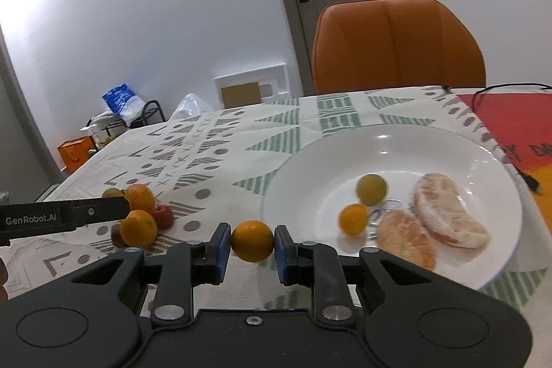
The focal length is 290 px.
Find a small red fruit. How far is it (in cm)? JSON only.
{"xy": [164, 215], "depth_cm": 28.3}
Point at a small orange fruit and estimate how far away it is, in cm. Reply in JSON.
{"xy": [353, 219], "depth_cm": 20.2}
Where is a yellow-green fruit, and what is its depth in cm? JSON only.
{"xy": [371, 189], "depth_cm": 22.5}
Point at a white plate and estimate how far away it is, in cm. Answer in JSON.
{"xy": [476, 154], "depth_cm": 20.0}
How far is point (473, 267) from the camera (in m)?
0.134
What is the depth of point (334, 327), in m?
0.052
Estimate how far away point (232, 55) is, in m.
1.699
